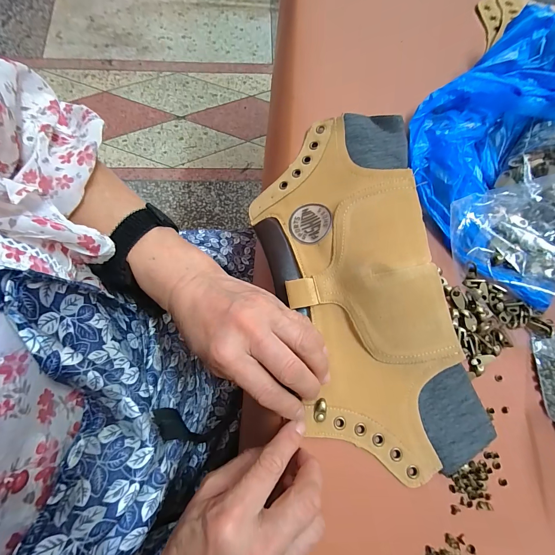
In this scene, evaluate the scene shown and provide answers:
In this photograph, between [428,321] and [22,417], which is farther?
[428,321]

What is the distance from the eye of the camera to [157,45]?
1471 mm

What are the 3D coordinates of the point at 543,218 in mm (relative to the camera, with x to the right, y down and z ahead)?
(239, -53, 261)

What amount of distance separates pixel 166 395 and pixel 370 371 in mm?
187

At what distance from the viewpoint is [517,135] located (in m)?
0.296

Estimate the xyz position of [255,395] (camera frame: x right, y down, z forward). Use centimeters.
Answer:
(-1.4, 7.7, 18.8)

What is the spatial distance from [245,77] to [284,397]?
161.3 cm

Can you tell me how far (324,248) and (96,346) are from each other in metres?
0.180

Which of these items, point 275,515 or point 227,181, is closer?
point 275,515

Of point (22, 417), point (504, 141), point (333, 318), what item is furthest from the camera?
point (504, 141)

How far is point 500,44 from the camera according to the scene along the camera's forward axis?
0.913 feet

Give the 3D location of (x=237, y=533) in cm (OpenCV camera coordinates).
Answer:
(-2.2, 14.1, 15.9)

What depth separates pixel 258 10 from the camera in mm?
1681

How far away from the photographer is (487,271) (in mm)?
258

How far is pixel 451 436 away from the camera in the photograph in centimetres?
22.5

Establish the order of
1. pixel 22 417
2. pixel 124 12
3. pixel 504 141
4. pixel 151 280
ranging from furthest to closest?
pixel 124 12
pixel 504 141
pixel 151 280
pixel 22 417

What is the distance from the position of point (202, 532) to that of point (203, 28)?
2.081 meters

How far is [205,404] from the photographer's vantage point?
0.332m

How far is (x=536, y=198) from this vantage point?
0.847 ft

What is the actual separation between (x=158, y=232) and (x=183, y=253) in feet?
0.084

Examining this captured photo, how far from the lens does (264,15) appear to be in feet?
5.435

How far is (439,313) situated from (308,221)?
13.0 centimetres

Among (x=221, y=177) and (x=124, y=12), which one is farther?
(x=124, y=12)
